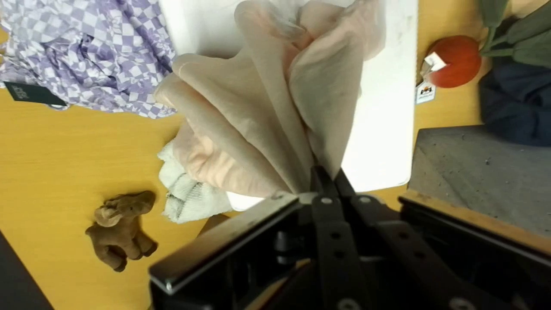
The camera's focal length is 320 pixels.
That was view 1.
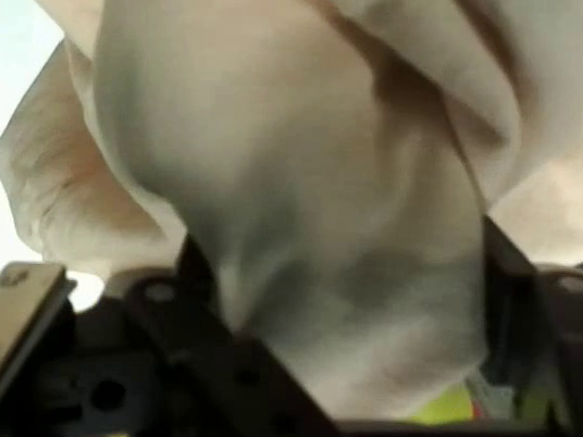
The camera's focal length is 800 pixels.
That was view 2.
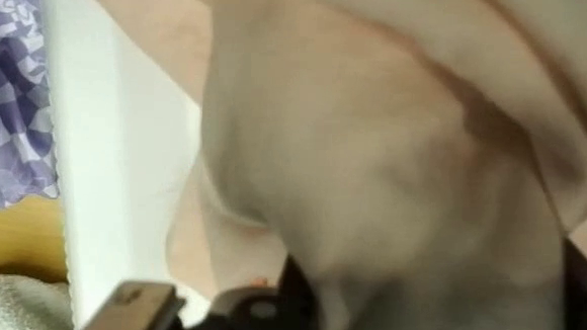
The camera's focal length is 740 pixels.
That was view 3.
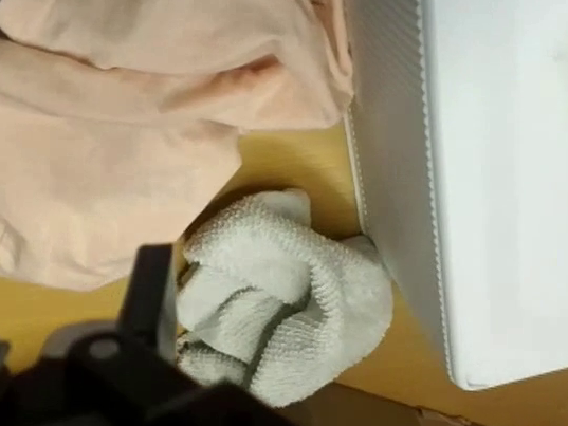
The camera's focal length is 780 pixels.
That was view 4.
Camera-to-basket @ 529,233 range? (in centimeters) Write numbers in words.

thirty-nine centimetres

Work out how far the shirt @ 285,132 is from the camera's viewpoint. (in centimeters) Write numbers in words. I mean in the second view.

fourteen centimetres

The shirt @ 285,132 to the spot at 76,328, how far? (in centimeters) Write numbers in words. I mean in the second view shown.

five centimetres

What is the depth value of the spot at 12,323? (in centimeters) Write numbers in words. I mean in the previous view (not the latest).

forty-one centimetres

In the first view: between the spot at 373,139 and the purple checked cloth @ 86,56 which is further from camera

the purple checked cloth @ 86,56

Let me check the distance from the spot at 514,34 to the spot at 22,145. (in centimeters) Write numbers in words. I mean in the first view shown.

eighty-five centimetres

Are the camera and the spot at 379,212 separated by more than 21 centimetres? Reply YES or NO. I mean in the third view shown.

NO

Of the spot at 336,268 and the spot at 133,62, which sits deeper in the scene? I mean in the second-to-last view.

the spot at 133,62

